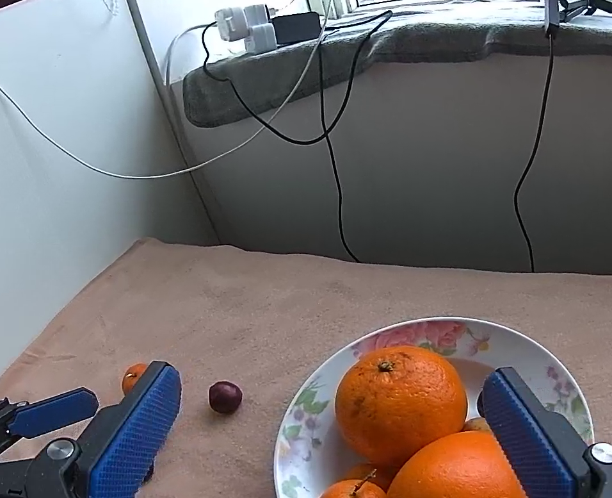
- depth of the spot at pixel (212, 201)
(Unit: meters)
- Roughly 0.637 m from the viewpoint.
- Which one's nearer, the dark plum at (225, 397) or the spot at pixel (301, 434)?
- The spot at pixel (301, 434) sits closer.
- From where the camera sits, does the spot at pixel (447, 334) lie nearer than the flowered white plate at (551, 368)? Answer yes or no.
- no
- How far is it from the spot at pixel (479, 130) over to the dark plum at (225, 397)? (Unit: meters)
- approx 0.350 m
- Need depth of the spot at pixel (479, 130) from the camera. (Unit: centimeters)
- Somewhere near 37.3 cm.
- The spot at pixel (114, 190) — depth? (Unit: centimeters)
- Depth: 50.2 cm.
